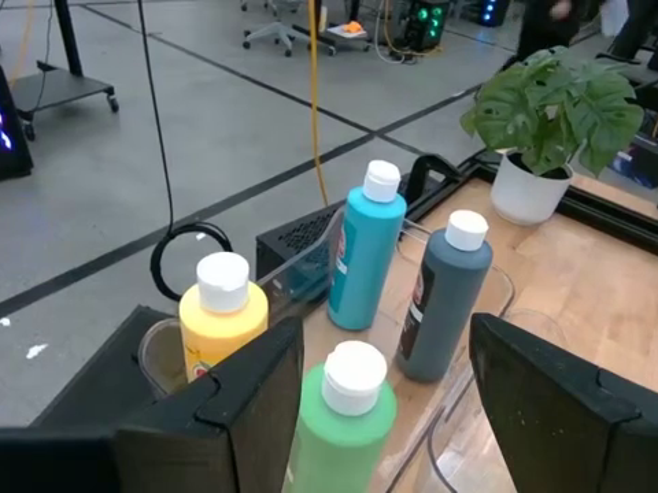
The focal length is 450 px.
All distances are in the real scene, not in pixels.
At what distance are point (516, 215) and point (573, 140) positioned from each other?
15.8 centimetres

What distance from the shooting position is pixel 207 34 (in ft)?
13.532

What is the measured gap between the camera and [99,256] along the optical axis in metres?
1.714

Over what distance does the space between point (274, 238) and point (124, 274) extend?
89.3 cm

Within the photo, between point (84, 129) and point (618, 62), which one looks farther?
point (84, 129)

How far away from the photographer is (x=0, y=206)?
74.25 inches

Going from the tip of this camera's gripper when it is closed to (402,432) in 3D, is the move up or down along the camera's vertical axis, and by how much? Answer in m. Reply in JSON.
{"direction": "down", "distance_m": 0.133}

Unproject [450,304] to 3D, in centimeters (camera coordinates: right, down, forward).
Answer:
(9.3, 4.5, 33.6)

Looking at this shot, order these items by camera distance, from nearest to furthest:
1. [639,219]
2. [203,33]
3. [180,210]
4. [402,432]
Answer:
[402,432] < [639,219] < [180,210] < [203,33]

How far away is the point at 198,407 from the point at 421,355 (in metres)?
0.340

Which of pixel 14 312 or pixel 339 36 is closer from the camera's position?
pixel 14 312

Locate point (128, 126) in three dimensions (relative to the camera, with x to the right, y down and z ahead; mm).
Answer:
(-1146, -685, 2560)

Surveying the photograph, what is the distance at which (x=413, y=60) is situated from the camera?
4322 mm

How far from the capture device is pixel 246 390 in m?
0.068

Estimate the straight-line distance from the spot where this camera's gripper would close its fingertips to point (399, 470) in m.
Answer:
0.273

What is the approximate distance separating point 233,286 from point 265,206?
190.1cm

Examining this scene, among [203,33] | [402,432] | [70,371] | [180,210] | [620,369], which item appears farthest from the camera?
[203,33]

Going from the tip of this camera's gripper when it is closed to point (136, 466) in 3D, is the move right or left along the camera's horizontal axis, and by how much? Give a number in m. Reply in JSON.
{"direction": "left", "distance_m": 0.030}

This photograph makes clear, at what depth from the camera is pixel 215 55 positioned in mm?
3719

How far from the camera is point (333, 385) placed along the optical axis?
0.639 ft

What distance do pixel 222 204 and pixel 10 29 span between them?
278.0 centimetres

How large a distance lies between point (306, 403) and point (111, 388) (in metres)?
0.682

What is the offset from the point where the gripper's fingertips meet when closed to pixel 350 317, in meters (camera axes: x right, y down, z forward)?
(0.007, 0.048, 0.319)

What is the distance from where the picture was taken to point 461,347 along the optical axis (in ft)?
1.444

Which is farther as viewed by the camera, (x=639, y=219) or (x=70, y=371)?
(x=70, y=371)

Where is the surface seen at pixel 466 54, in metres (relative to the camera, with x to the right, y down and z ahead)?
(1.504, -2.103, 4.796)

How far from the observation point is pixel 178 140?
98.91 inches
